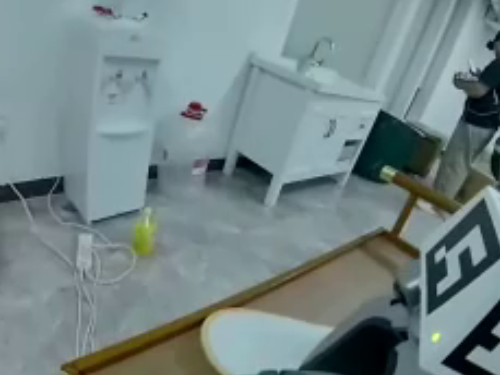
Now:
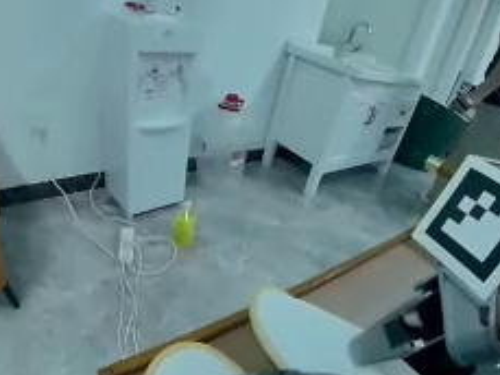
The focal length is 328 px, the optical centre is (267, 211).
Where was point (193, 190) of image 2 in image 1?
[153, 197]
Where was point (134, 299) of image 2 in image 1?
[92, 307]
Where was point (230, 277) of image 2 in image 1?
[189, 286]
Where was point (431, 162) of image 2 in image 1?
[386, 172]
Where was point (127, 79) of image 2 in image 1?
[91, 83]
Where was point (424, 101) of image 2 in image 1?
[383, 115]
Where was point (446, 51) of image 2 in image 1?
[405, 67]
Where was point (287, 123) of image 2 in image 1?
[248, 133]
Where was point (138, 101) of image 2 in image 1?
[101, 105]
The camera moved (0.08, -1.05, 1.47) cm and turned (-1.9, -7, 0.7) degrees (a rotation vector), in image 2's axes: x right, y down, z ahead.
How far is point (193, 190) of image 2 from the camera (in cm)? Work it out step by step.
Same point in image 1: (153, 197)
Lens distortion: small
Corrected for the turn = (153, 197) rotated by (1.9, 7, -0.7) degrees = (196, 188)
Shift in x = 196 - 193 = 3 px, too small to triangulate
Depth: about 173.9 cm
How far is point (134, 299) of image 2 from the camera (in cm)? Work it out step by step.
Same point in image 1: (92, 307)
Lens distortion: too large to triangulate
Depth: about 110.3 cm
